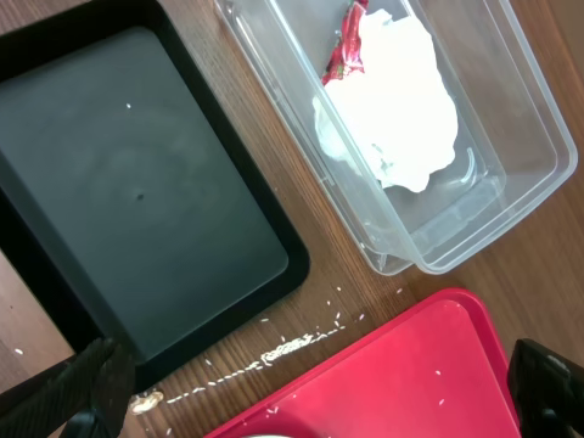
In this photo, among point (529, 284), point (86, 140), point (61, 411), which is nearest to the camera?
point (61, 411)

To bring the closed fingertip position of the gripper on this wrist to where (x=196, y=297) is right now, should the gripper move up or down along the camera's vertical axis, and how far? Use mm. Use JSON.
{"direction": "down", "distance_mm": 35}

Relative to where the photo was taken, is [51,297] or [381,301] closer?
[51,297]

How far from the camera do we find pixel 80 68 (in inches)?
13.12

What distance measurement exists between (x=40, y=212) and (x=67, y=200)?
0.021 metres

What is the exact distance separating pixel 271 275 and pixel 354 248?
86 millimetres

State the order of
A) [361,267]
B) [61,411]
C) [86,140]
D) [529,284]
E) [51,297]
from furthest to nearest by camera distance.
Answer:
1. [529,284]
2. [361,267]
3. [86,140]
4. [51,297]
5. [61,411]

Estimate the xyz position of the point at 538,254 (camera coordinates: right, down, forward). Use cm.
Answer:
(28.8, 4.2, 44.0)

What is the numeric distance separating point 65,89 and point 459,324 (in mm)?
429

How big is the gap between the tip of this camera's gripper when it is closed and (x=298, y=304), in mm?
282

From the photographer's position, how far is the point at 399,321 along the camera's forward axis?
1.286 feet

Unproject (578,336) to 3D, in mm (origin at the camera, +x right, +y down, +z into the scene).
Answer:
(348, 143, 452)

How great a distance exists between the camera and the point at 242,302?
359 millimetres

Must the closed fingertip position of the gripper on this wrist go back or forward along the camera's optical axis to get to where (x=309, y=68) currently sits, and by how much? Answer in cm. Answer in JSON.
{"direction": "forward", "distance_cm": 18.4}

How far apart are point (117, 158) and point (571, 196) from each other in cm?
49.7

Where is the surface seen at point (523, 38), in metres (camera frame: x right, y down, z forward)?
(0.195, -0.152, 0.316)

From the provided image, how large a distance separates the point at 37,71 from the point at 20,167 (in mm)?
78

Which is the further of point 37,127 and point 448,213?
point 448,213

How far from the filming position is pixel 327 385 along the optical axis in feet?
1.234

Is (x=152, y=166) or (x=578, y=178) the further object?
(x=578, y=178)

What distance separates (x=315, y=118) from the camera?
351 millimetres

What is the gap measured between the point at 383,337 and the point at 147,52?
0.341 m

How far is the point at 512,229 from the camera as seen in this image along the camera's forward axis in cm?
43.2

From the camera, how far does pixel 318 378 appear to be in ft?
1.228

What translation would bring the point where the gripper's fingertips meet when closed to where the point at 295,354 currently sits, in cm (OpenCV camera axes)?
(-0.3, 9.4, 27.7)

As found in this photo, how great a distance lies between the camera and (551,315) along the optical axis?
1.454ft

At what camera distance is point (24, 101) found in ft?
1.064
